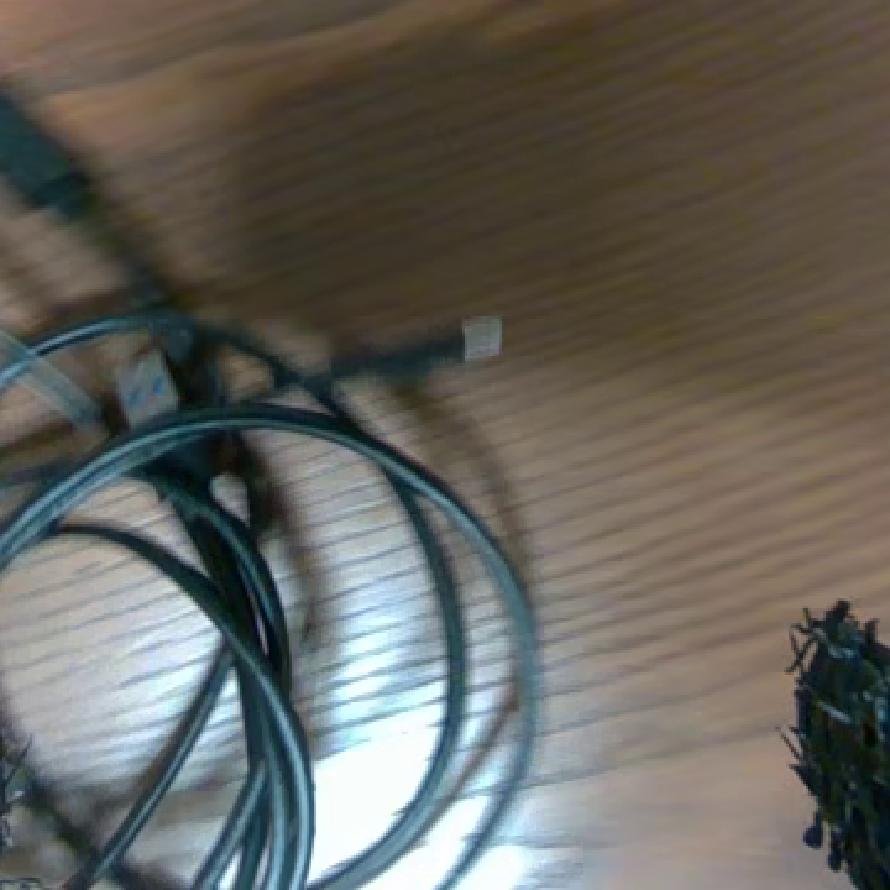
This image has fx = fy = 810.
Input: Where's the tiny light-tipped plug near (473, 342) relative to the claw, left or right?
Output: right
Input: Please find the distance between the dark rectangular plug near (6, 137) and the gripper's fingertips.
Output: ~0.150 metres
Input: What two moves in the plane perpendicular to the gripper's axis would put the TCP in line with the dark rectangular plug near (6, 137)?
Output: left by 0.081 metres / up by 0.059 metres
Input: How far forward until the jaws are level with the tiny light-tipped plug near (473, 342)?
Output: ~0.095 metres
